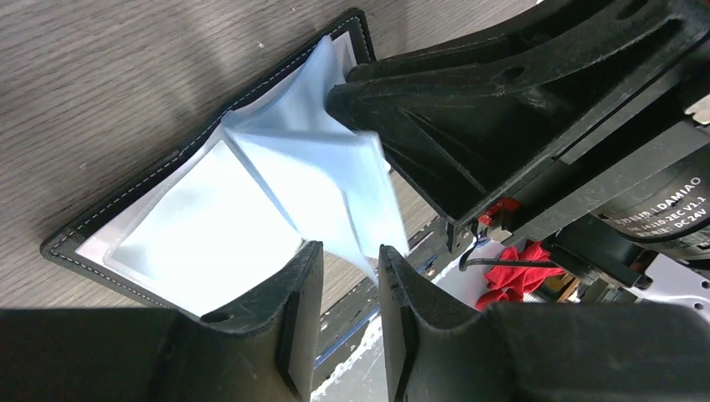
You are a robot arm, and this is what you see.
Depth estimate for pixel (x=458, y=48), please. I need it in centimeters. ~14.3 cm
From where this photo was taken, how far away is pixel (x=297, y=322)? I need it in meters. ~0.082 m
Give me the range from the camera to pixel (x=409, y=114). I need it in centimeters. ~14.1 cm
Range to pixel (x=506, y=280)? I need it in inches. ~22.8 in
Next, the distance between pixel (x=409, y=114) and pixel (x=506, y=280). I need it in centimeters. ~51.6 cm
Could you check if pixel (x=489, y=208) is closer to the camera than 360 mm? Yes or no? yes
